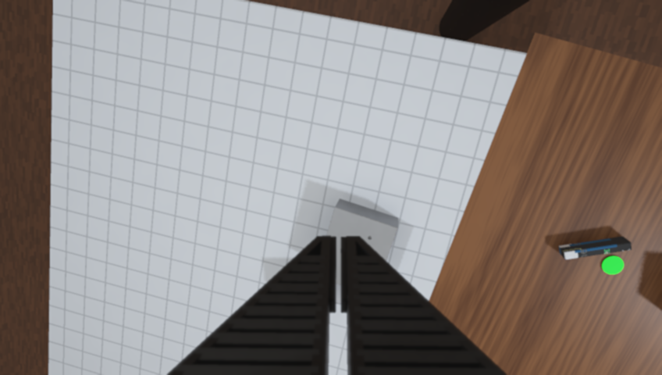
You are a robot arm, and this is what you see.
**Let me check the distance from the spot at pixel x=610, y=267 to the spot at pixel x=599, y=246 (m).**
Roughly 0.039 metres

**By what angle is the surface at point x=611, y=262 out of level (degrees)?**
Roughly 0°

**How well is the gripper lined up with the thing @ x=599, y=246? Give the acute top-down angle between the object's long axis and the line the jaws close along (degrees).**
Roughly 14°

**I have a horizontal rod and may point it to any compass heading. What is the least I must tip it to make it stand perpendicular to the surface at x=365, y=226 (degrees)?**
Roughly 90°

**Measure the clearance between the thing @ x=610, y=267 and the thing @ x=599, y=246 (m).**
Roughly 0.012 metres

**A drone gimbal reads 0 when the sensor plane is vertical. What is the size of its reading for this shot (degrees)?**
Roughly 73°

